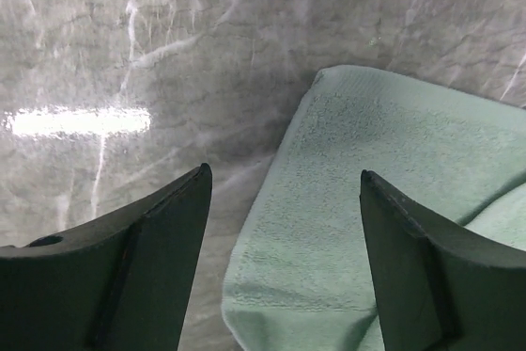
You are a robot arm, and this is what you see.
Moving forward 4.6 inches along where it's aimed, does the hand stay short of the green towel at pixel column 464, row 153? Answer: no
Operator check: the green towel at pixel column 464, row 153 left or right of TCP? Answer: right
